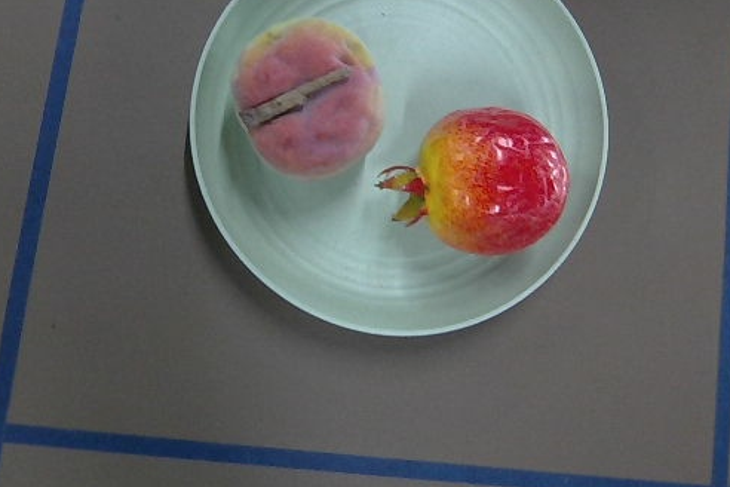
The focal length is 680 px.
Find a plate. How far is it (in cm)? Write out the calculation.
Pixel: (462, 28)
Opposite edges: (190, 128), (607, 128)
Apparent size = 607 - 190 = 417 px
True size ≈ 22.8 cm
Depth = focal length * true size / apparent size = 680 * 22.8 / 417 = 37.2 cm
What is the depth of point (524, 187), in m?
0.335
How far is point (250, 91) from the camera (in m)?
0.332
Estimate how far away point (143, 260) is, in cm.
37.4
